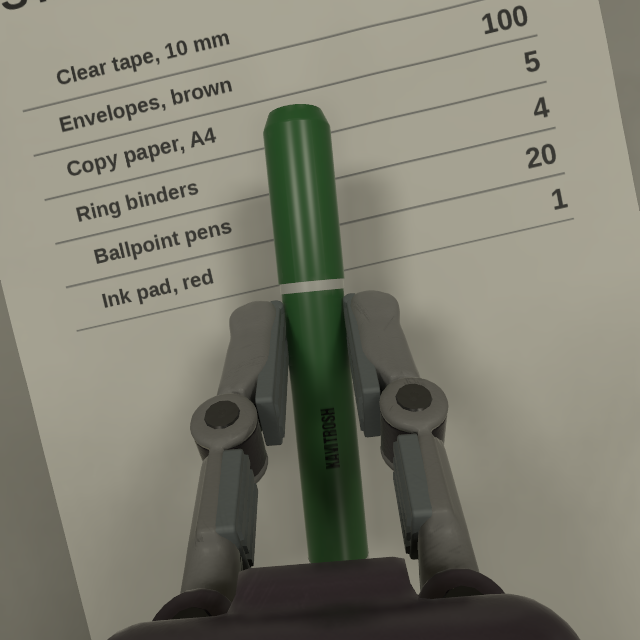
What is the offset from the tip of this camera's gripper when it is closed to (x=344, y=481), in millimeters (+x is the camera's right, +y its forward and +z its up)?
(7, 3, -33)

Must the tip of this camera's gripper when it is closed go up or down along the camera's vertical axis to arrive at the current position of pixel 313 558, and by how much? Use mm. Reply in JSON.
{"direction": "down", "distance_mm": 54}

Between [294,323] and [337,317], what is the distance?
11mm

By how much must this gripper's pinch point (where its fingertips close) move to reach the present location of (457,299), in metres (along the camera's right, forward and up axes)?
(0.046, 0.043, 0.014)

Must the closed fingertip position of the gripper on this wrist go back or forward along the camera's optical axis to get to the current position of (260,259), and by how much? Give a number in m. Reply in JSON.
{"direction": "forward", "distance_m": 0.044}

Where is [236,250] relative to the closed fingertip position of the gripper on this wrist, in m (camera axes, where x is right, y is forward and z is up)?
(-0.027, 0.044, 0.030)

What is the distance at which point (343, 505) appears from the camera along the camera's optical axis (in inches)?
4.83

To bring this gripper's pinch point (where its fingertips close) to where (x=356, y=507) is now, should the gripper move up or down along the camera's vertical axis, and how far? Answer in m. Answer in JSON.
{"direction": "down", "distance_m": 0.040}

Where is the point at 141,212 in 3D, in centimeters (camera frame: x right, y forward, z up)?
(-5.9, 16.4, 3.6)

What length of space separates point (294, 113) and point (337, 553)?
4.22 inches

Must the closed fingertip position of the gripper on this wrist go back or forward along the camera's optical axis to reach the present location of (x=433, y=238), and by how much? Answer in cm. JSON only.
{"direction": "forward", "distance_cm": 4.2}

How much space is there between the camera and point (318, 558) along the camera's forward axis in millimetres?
125

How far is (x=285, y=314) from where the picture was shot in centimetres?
12.4

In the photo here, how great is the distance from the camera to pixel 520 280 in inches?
6.40

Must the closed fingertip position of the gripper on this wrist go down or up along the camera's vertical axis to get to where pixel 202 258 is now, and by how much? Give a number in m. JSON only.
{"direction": "up", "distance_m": 0.027}

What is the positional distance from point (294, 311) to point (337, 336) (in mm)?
12

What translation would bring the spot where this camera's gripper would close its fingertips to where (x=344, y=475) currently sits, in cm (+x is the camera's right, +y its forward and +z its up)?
(0.7, 0.3, -3.1)

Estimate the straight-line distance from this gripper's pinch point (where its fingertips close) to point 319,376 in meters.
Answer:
0.007

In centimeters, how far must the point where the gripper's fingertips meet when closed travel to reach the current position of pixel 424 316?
5.7

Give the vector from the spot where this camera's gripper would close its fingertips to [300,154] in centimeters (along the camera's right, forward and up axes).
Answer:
(-0.4, -0.3, 4.6)
